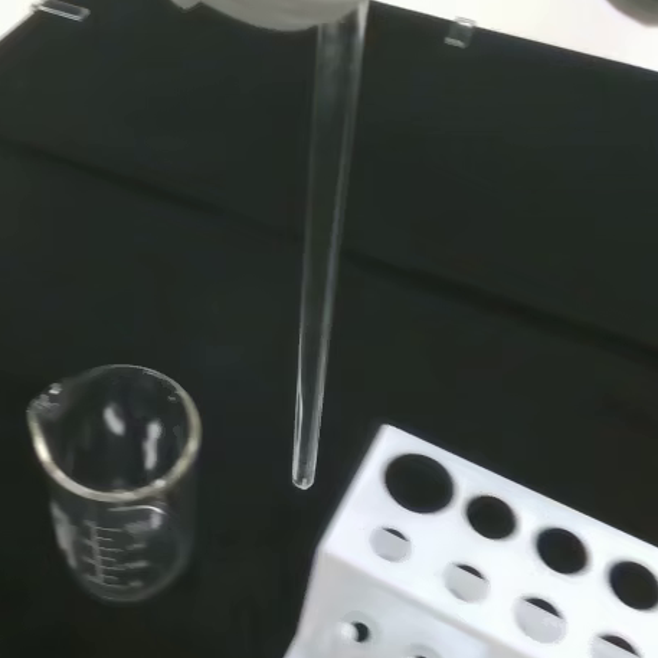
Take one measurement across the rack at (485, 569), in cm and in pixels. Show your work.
Real size ≈ 13.5 cm
Edge pixels: (318, 546), (655, 546)
Size in pixels = 655 - 318 = 337 px
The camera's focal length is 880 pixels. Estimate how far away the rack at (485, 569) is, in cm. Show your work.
Distance = focal length * real size / size in pixels = 880 * 13.5 / 337 = 35.3 cm
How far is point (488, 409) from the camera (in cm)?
50.8
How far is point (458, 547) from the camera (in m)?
0.35
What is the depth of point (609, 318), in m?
0.56
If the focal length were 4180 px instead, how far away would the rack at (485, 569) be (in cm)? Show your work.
Distance = focal length * real size / size in pixels = 4180 * 13.5 / 337 = 167.4 cm
